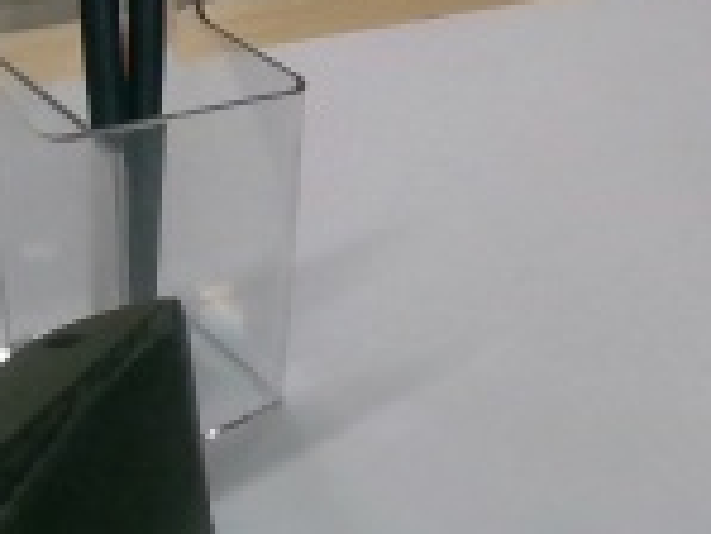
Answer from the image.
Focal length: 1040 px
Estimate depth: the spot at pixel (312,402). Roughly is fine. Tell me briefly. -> 270 mm from the camera.
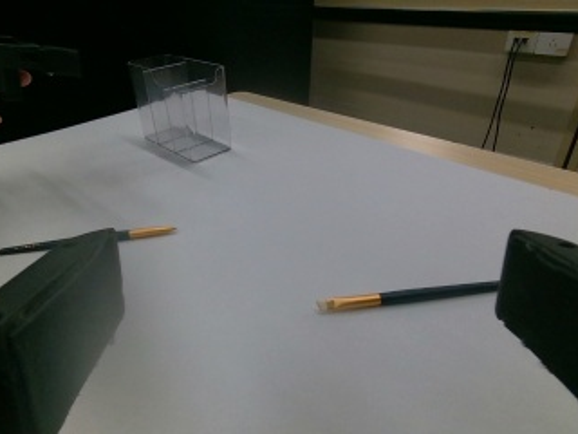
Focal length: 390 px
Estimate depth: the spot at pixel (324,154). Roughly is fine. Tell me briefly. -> 467 mm from the camera.
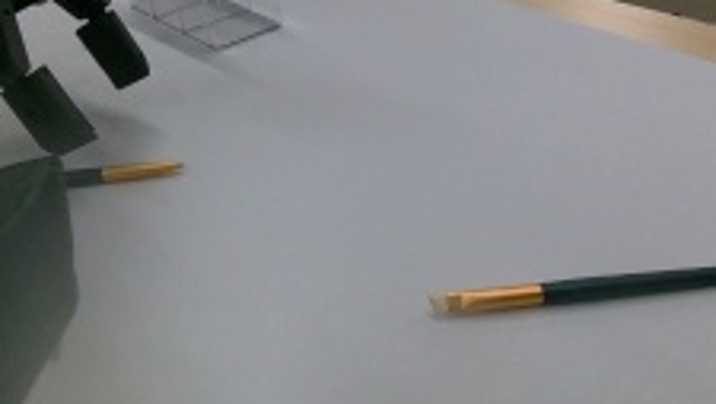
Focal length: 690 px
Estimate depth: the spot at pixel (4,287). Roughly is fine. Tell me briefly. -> 72 mm from the camera.
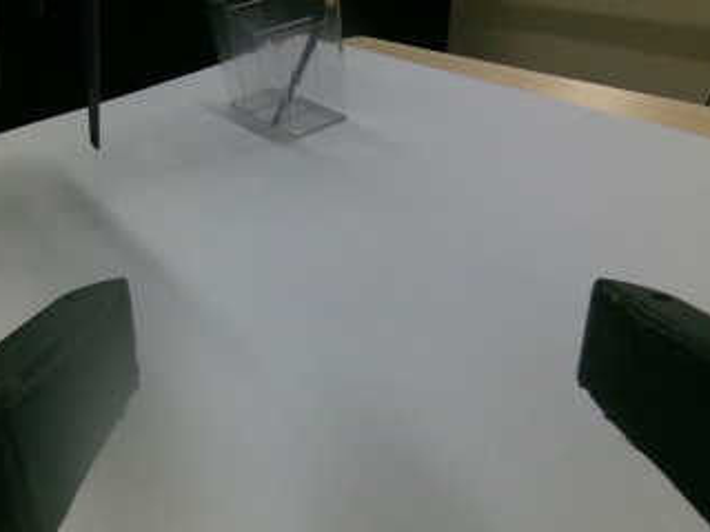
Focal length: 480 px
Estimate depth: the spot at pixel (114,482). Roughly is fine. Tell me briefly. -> 183 mm from the camera.
